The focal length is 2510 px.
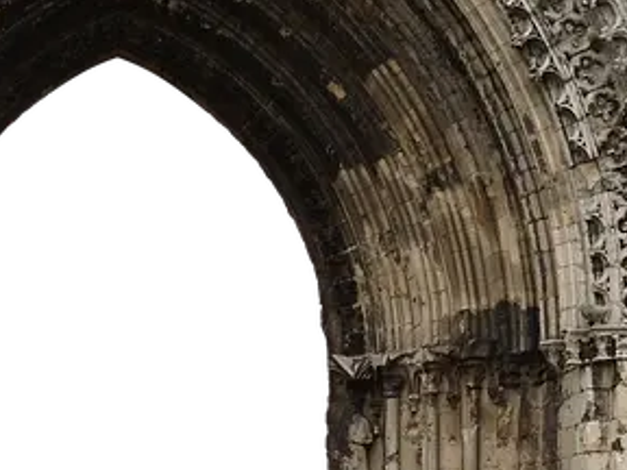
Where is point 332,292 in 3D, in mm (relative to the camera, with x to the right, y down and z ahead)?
(119, 373, 16311)

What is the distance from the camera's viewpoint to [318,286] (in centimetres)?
1640

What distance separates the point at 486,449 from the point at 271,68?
2766mm

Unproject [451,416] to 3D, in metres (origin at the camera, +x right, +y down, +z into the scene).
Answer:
(0.85, 1.12, 15.57)

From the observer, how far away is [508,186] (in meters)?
14.9

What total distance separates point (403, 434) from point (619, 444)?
207 cm

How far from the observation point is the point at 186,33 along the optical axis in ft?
52.8

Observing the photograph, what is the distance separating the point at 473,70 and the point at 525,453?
2.32m

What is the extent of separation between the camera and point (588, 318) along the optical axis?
14.3 metres

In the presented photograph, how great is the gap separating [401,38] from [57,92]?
2.48 meters

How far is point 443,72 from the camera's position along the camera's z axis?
49.5 feet

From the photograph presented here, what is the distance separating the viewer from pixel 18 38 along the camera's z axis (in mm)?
15818

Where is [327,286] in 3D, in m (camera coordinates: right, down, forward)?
(0.09, 0.33, 16.32)

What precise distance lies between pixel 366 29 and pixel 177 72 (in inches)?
61.5

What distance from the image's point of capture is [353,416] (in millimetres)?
16183

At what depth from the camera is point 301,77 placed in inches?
625

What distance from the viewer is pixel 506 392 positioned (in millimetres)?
15235

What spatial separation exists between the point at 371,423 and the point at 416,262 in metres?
1.11
